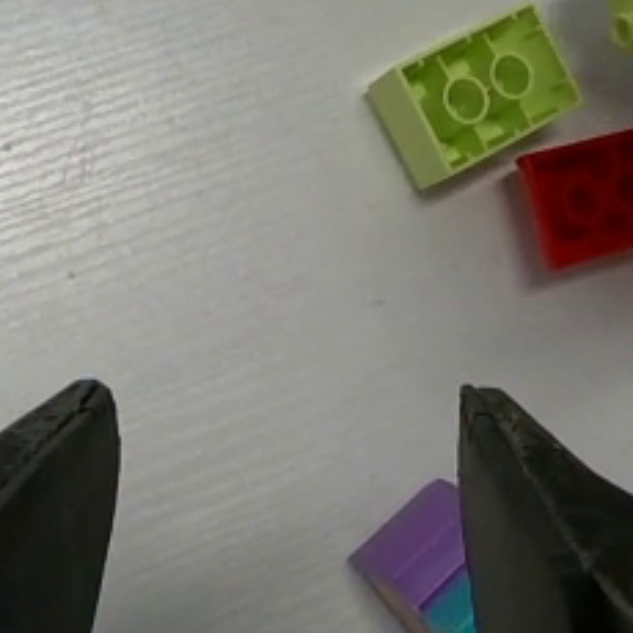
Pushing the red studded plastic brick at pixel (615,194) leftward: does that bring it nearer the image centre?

yes

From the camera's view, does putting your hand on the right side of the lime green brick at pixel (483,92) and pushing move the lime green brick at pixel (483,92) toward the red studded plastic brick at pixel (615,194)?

no

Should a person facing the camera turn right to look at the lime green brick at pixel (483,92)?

no

